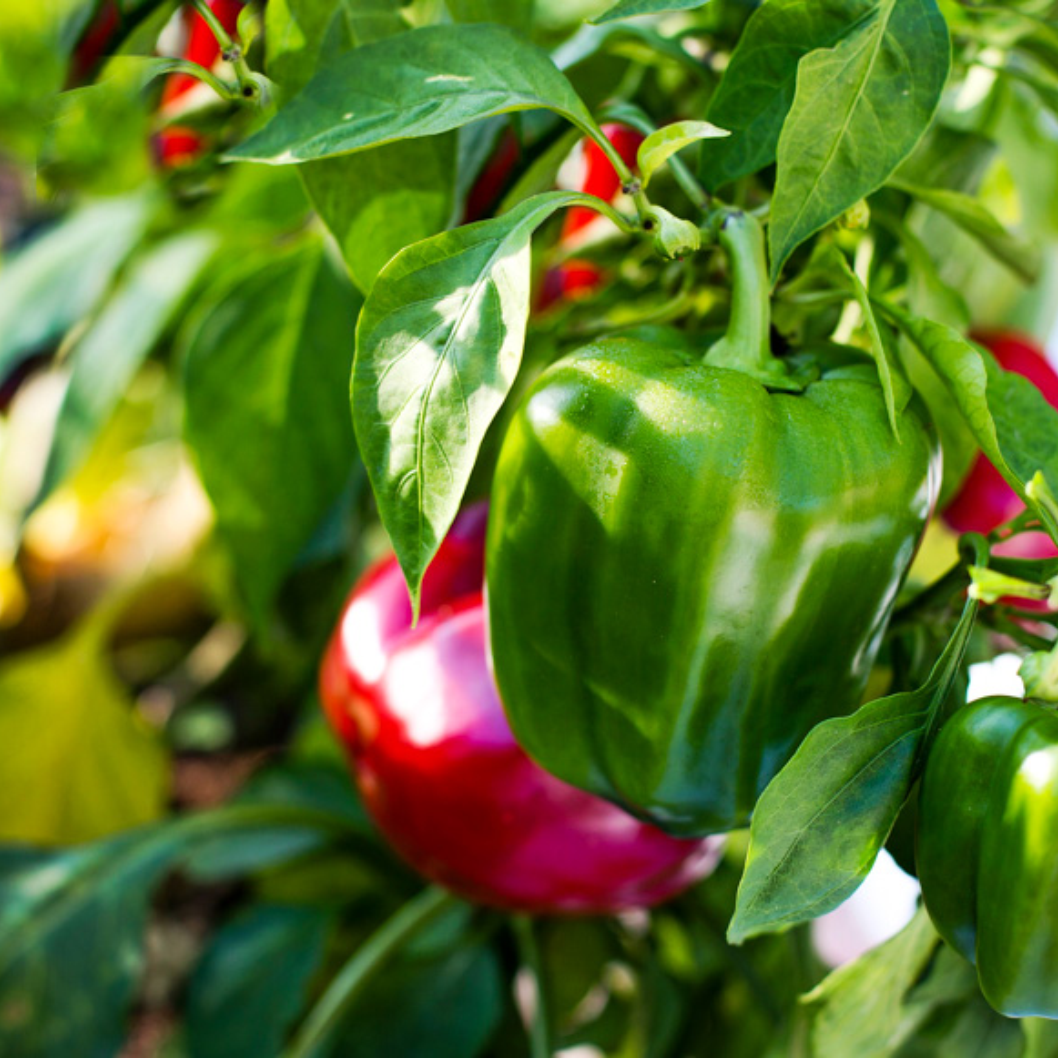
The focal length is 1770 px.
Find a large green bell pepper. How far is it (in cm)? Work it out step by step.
Position in the image: (696, 559)
Opposite edges: (603, 794), (756, 226)
Span in the image = sqrt((756 - 603)^2 + (794 - 226)^2) = 588 px
Physical span ≈ 10.8 cm
Depth = focal length * physical span / span in the image = 1770 * 10.8 / 588 = 32.5 cm
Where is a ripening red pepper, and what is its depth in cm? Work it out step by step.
Position in the image: (478, 758)
Opposite edges: (350, 601), (605, 911)
Span in the image = sqrt((605 - 350)^2 + (911 - 601)^2) = 401 px
Physical span ≈ 9.8 cm
Depth = focal length * physical span / span in the image = 1770 * 9.8 / 401 = 43.3 cm
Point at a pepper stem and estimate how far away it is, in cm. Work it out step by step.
Position in the image: (747, 306)
Opposite edges: (740, 210), (754, 377)
Span in the image = sqrt((754 - 740)^2 + (377 - 210)^2) = 168 px
Physical span ≈ 3.1 cm
Depth = focal length * physical span / span in the image = 1770 * 3.1 / 168 = 32.7 cm
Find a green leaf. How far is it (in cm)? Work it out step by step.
Position in the image: (439, 366)
Opposite edges: (410, 585), (487, 221)
Span in the image = sqrt((487 - 410)^2 + (585 - 221)^2) = 372 px
Physical span ≈ 6.3 cm
Depth = focal length * physical span / span in the image = 1770 * 6.3 / 372 = 30.0 cm
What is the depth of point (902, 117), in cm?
31.6
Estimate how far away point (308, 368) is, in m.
0.493
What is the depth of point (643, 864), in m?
0.434
